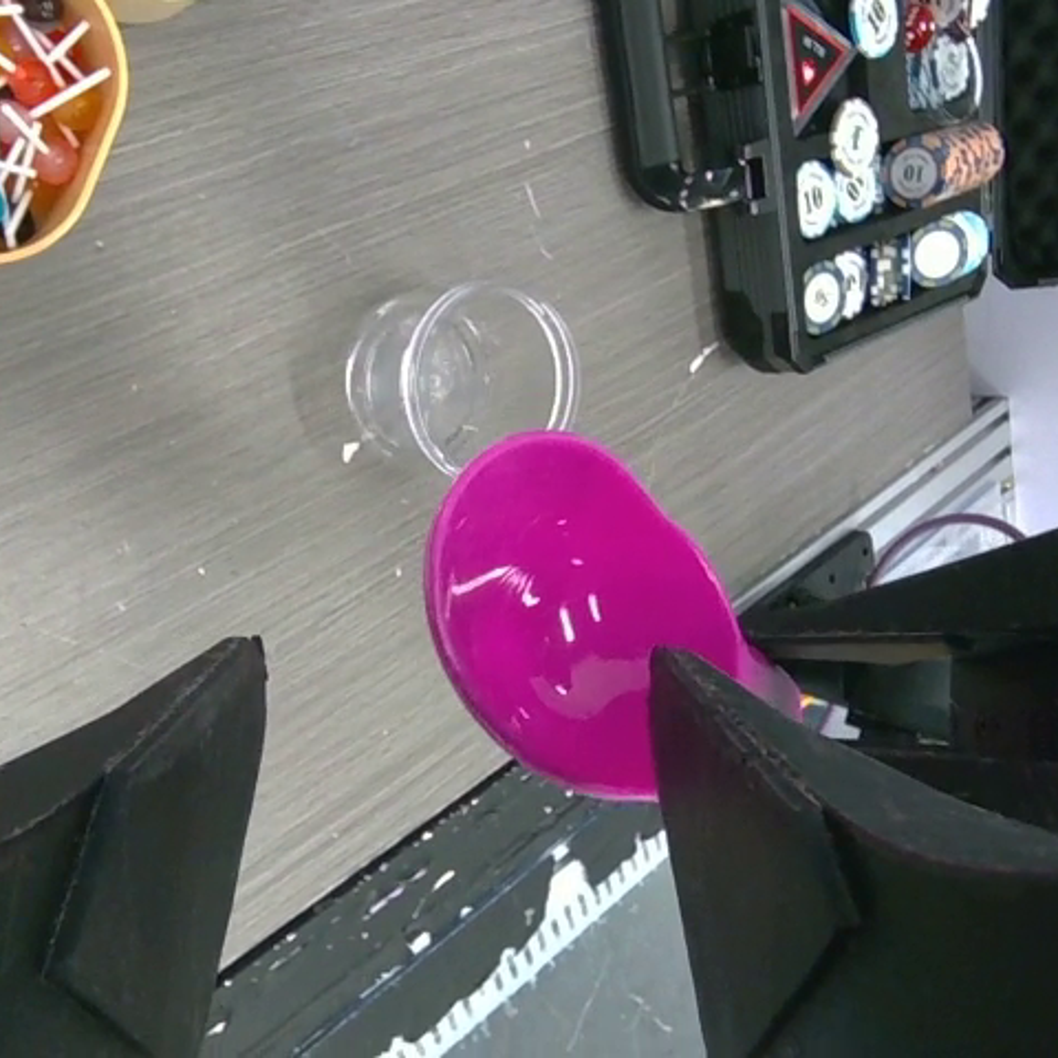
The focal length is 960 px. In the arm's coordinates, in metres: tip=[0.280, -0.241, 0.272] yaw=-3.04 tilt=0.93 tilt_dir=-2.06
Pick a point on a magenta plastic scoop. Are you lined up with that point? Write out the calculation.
Magenta plastic scoop: at (569, 583)
Where the gripper would land if lowered straight down: (52, 504)
Offset right in the image ≈ 0.046 m
Offset up in the image ≈ 0.001 m
Image right, in the arm's axes = (cos(yaw), sin(yaw)) = (cos(-3.04), sin(-3.04)) = (-0.995, -0.101)
Image up, in the arm's axes = (-sin(yaw), cos(yaw)) = (0.101, -0.995)
Move = offset right × image right + offset up × image up = 0.046 × (-0.995, -0.101) + 0.001 × (0.101, -0.995) = (-0.046, -0.006) m
New position = tip + move = (0.280, -0.241) + (-0.046, -0.006) = (0.234, -0.247) m
Distance to move = √((-0.046)² + (-0.006)²) = 0.046 m
Lined up (within 0.02 m)? 0.046 ≥ 0.02, so no
